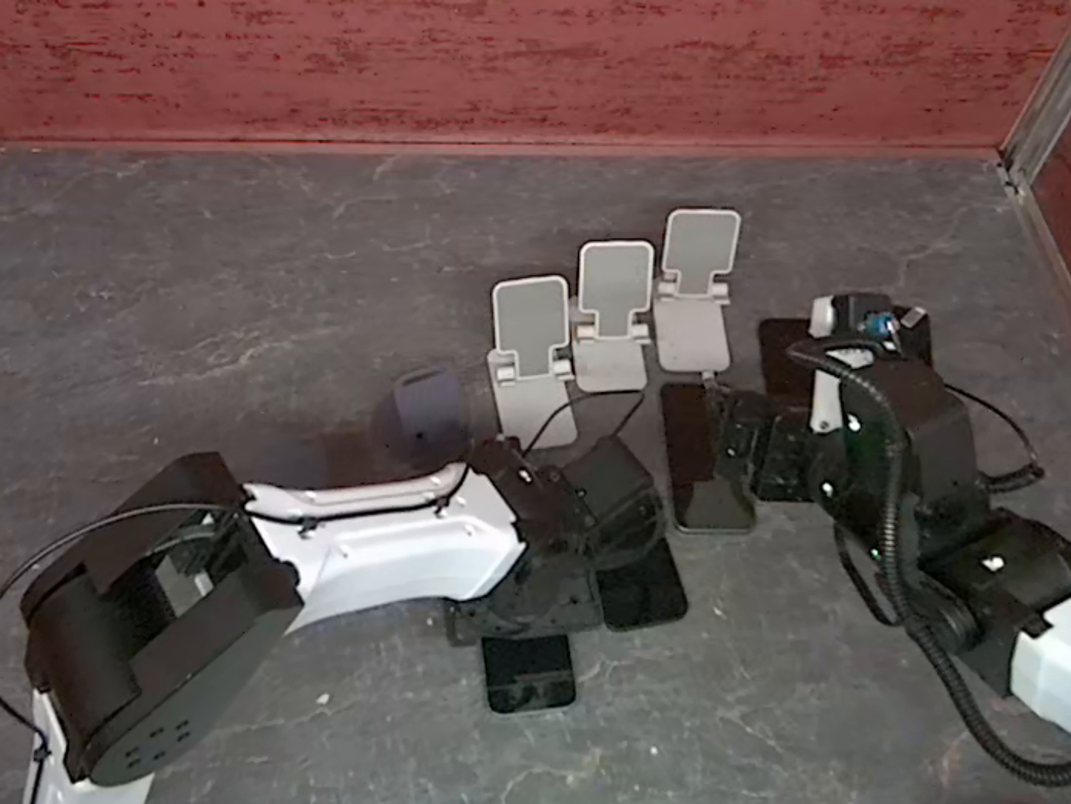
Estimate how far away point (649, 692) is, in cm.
86.6
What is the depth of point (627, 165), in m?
1.227
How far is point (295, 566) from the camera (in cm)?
50.7
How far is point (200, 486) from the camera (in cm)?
51.5
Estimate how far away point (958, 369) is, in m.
1.066
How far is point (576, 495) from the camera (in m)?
0.719
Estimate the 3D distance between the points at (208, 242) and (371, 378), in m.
0.242
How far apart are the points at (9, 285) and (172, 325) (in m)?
0.180
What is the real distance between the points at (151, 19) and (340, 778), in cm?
73.1
